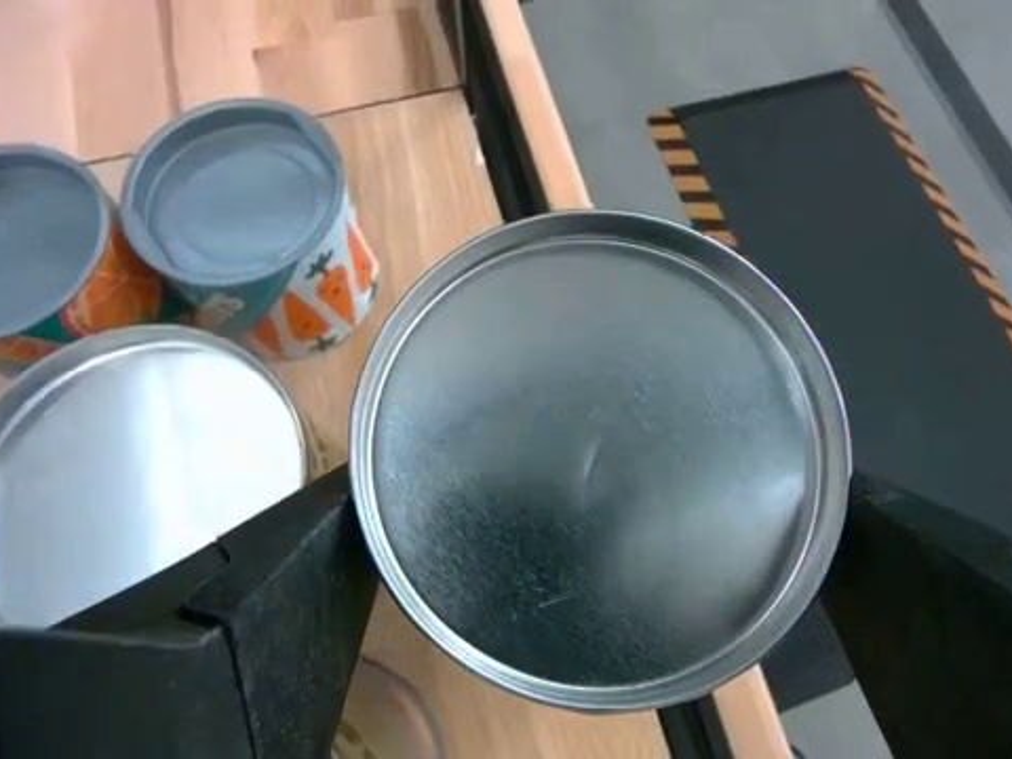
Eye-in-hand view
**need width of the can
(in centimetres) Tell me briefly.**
6.5 centimeters wide.

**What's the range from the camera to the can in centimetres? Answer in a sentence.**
I'd say 9.0 centimeters.

